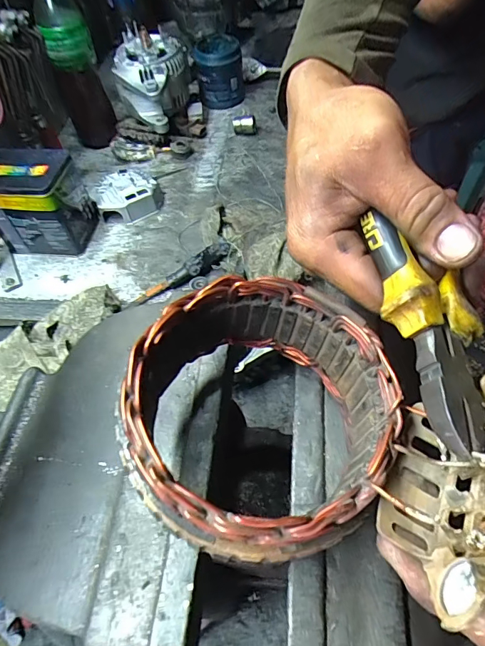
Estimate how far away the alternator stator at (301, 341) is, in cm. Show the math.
Edges: (260, 278), (260, 563)
Physical size ≈ 12.4 cm
Size in pixels = 563 - 278 = 285 px
Focal length ≈ 430 px
Depth = focal length * physical size / size in pixels = 430 * 12.4 / 285 = 18.7 cm
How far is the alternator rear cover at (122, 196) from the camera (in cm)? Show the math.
Edges: (91, 196), (164, 196)
Physical size ≈ 12.1 cm
Size in pixels = 164 - 91 = 73 px
Depth = focal length * physical size / size in pixels = 430 * 12.1 / 73 = 71.3 cm
